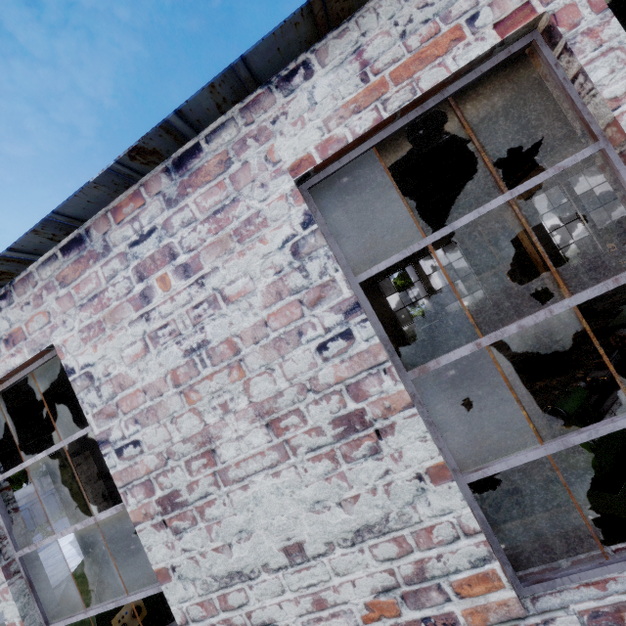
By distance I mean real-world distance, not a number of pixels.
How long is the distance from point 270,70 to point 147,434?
115 inches

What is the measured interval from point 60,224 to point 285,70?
2120 millimetres

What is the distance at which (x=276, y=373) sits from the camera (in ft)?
7.49

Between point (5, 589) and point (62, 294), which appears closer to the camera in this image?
point (62, 294)

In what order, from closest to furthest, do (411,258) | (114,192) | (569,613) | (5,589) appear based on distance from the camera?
(569,613) < (114,192) < (5,589) < (411,258)

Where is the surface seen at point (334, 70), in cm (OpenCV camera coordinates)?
(14, -163, 210)

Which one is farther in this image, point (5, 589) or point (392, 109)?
point (5, 589)

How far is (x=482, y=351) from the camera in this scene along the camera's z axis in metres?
11.2

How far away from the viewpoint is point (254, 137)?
2256 mm

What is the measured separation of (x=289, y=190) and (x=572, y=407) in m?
3.25

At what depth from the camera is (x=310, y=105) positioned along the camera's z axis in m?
2.15

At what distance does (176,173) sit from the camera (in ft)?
7.95

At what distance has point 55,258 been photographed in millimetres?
2748

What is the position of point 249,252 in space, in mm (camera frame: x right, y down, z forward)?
(-463, -442, 2299)

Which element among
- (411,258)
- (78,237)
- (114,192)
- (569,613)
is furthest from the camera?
(411,258)

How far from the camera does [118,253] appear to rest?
8.47 ft

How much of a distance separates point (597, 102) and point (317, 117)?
5.38 ft

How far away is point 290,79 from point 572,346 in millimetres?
9108

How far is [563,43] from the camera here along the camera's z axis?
180 cm

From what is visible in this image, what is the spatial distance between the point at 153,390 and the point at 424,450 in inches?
83.0

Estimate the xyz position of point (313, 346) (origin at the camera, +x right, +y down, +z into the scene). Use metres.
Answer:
(0.00, 0.24, 2.21)

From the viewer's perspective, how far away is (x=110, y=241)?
2.60m

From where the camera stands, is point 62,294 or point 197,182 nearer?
point 197,182
